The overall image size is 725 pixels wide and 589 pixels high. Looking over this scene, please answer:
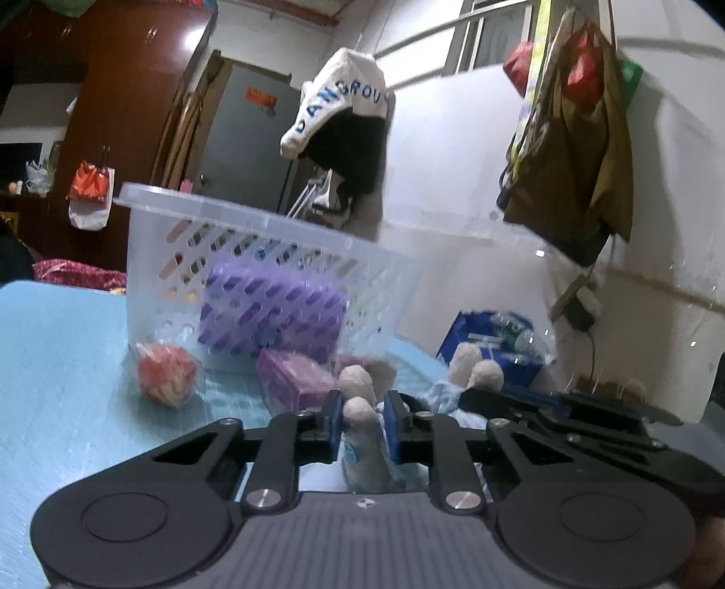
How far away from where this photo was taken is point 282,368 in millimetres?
225

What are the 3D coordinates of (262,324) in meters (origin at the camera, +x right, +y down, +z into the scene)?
(-0.079, 0.002, 0.260)

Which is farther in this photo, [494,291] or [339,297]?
[494,291]

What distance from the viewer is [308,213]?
1.867 metres

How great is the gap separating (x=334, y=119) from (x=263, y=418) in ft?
4.395

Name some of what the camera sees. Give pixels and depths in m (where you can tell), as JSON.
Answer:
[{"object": "red wrapped ball", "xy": [166, 374], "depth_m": 0.180}, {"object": "purple sponge block", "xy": [272, 308], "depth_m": 0.259}, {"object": "purple wrapped packet", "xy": [295, 381], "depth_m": 0.211}, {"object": "blue table", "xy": [59, 363]}, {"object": "clear plastic basket", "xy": [254, 254]}]

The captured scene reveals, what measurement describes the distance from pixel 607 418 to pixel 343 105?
1391 mm

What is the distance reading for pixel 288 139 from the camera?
1.186 metres

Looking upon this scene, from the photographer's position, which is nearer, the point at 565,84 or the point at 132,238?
the point at 132,238

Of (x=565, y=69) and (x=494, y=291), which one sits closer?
(x=565, y=69)

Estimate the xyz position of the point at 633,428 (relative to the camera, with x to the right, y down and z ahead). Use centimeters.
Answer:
(15.7, 6.2, 14.1)

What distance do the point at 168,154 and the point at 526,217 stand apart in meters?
2.552

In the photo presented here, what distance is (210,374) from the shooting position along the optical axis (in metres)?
0.249

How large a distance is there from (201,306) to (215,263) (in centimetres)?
3.5

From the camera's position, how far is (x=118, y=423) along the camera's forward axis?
15.4 cm

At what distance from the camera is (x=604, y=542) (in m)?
0.039

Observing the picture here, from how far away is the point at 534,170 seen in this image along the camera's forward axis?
53.9cm

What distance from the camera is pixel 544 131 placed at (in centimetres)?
48.6
